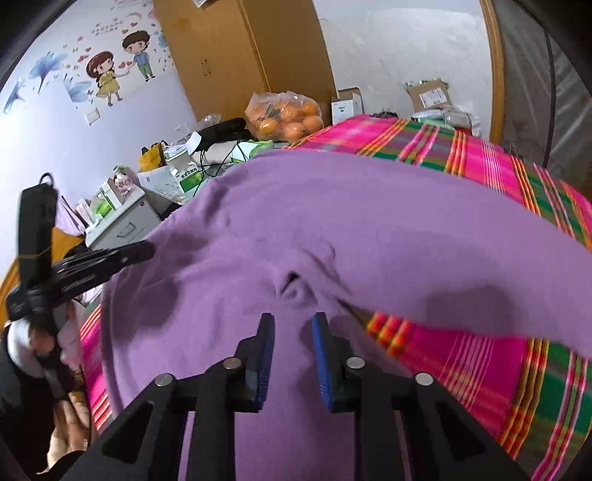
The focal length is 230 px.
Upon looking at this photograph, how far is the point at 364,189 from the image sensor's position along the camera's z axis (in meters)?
0.240

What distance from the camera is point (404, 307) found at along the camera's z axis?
143 millimetres

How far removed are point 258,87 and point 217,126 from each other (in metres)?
0.315

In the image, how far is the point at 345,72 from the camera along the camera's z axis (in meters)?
1.002

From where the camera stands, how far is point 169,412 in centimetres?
5.2

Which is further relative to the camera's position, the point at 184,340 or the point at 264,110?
the point at 264,110

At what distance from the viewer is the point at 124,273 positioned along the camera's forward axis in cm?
23.3

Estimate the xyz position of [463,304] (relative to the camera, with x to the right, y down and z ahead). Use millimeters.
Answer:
(123, 32, 129)

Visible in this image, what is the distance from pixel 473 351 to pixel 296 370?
0.124m

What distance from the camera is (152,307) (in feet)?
0.646

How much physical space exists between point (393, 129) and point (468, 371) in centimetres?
45.1

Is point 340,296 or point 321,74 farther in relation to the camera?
point 321,74

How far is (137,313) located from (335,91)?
152.7cm

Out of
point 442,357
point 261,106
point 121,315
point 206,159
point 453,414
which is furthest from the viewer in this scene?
point 206,159

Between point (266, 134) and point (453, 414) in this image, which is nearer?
point (453, 414)

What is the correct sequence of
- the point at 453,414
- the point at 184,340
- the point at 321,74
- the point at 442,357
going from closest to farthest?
the point at 453,414
the point at 442,357
the point at 184,340
the point at 321,74

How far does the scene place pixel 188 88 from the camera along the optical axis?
1.094 m

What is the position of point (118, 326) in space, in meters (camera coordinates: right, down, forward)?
(-0.192, 0.074, 0.188)

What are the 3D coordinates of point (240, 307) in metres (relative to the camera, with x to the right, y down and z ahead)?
(-0.042, 0.038, 0.175)

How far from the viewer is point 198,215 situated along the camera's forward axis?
26.8cm

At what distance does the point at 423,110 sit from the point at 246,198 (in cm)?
103.2

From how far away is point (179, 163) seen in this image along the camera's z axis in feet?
2.184

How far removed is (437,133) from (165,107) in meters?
1.619
